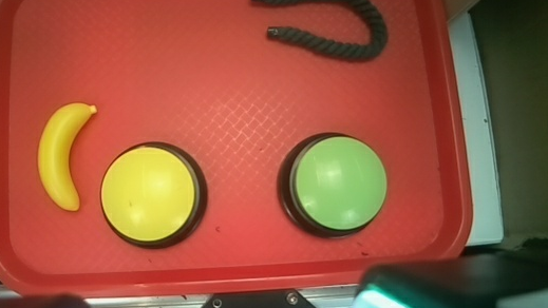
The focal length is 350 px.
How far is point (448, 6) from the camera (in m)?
0.315
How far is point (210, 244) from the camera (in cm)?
29.0
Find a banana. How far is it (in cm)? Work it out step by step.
Position in the image: (70, 118)
Endpoints: (54, 201), (72, 104)
Span in pixels = sqrt((72 - 54)^2 + (201 - 104)^2) = 99 px
Actual span: about 8.0 cm
Distance = focal length * actual span / span in pixels = 350 * 8.0 / 99 = 28.3 cm
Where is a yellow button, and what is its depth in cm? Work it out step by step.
Position in the image: (149, 187)
Endpoints: (114, 229), (182, 160)
Span in pixels = sqrt((182 - 114)^2 + (229 - 160)^2) = 97 px
Actual span: about 7.2 cm
Distance = focal length * actual span / span in pixels = 350 * 7.2 / 97 = 26.0 cm
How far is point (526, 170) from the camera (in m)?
0.292
